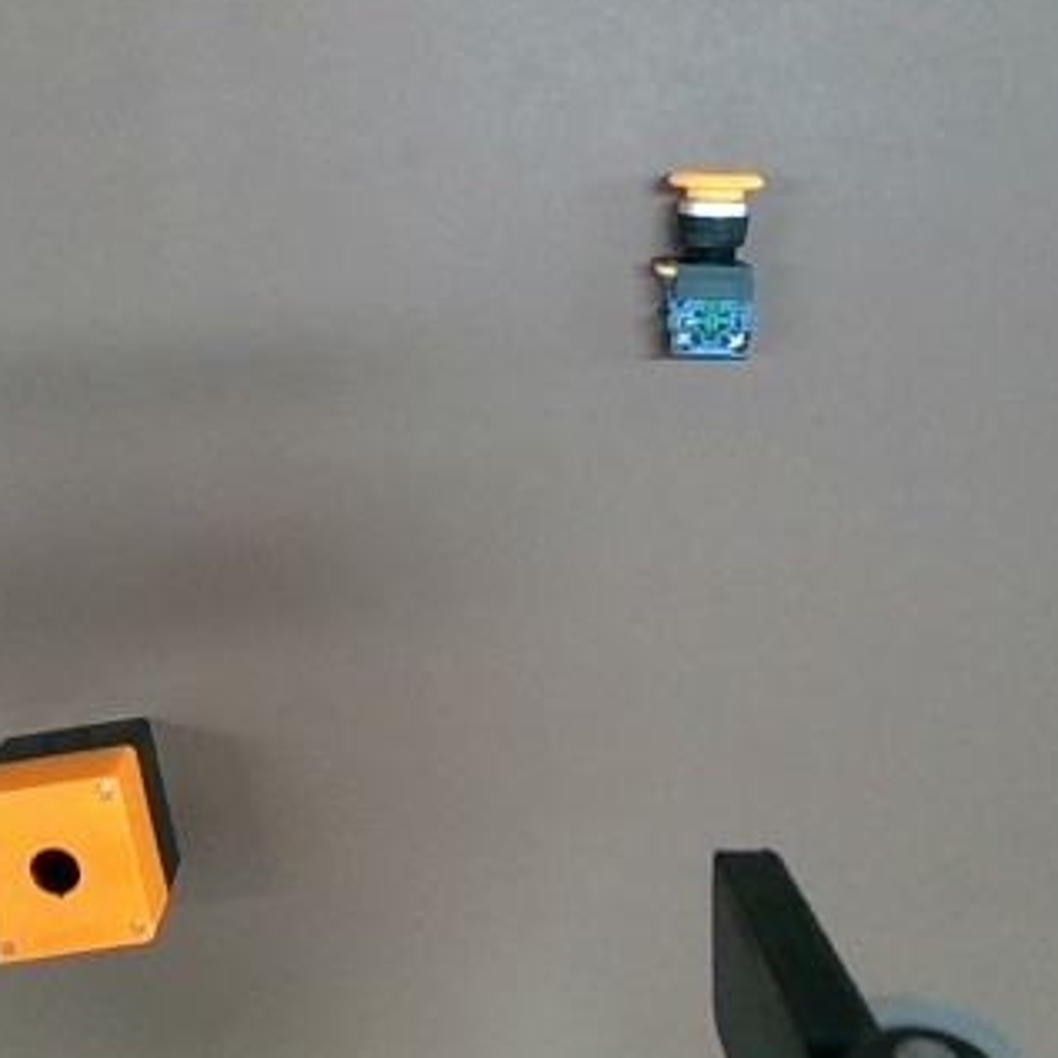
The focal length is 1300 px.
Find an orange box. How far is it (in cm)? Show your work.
Pixel: (65, 822)
Edges: (48, 732), (87, 948)
Size in pixels = sqrt((87 - 48)**2 + (948 - 732)**2) = 219 px
Actual size ~ 9.7 cm
Depth = focal length * actual size / size in pixels = 1300 * 9.7 / 219 = 57.6 cm
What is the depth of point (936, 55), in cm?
54.7
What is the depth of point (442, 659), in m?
0.598
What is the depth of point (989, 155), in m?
0.554
